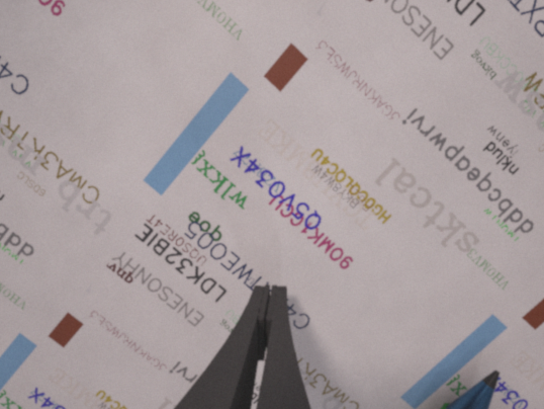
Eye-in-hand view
1. depth check: the spot at (x=292, y=114) vs the spot at (x=14, y=378), which is farther
spot at (x=14, y=378)
2. Is the spot at (x=53, y=322) at a shallower depth than the spot at (x=74, y=21)? True or false?
false
3. What distance is the spot at (x=363, y=78) from the camera at? Give it in metres. Leave out the unit.
0.133
4. Let me know the depth of the spot at (x=514, y=157). Give it in metres. Leave out the unit.
0.133
5. Quick one: depth of the spot at (x=499, y=151)? Give it in metres. Leave out the unit.
0.134
